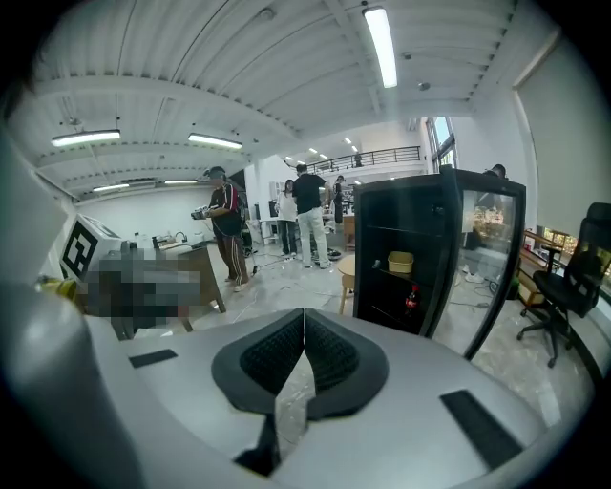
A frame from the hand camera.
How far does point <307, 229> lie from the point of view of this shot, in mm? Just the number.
2102

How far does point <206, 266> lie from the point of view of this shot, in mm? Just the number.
1188

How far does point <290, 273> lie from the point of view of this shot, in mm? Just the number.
2063

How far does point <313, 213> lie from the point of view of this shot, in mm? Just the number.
1984

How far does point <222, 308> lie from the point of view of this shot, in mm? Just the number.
1271

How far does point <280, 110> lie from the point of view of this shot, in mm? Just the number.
2049

